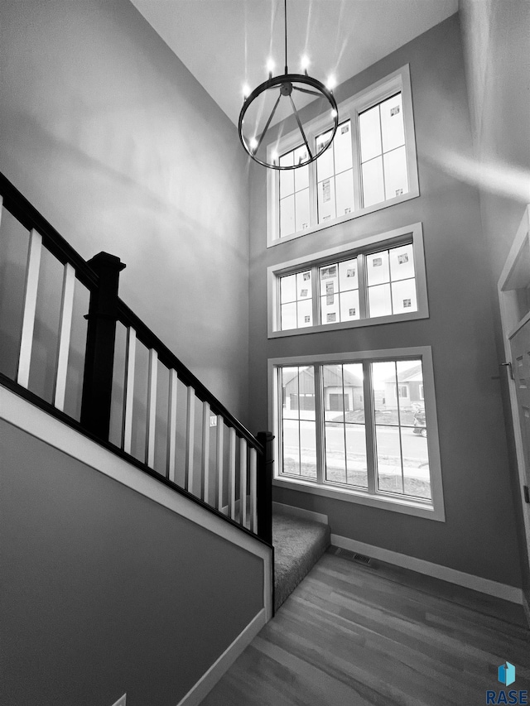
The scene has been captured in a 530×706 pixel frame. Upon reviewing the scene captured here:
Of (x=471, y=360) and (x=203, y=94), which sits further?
(x=203, y=94)

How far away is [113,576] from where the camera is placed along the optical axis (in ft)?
4.22

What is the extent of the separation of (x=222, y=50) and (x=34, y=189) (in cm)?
304

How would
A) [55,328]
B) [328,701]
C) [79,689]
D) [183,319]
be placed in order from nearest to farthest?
[79,689] → [328,701] → [55,328] → [183,319]

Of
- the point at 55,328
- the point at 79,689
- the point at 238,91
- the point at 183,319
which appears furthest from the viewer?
the point at 238,91

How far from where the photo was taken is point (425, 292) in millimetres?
3055

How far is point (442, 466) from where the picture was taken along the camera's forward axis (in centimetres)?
283

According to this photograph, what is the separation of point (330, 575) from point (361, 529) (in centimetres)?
61

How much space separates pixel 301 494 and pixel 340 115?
4.96m

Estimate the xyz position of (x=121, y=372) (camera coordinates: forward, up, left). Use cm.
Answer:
(262, -17, 127)

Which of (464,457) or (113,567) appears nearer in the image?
(113,567)

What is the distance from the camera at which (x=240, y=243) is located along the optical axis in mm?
4398

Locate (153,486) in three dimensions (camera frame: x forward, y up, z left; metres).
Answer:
(1.47, -0.66, 0.55)

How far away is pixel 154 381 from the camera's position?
63.8 inches

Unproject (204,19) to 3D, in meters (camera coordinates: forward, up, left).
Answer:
(3.29, 3.71, 0.67)

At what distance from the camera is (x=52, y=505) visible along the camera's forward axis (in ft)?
3.66

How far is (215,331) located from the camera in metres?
3.81

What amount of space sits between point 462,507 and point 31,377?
3.73 meters

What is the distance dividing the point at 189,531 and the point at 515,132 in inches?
105

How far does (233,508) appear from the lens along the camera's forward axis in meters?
1.92

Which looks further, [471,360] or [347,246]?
[347,246]

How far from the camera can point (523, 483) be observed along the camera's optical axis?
2070 mm

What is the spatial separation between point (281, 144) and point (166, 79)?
1.71 m
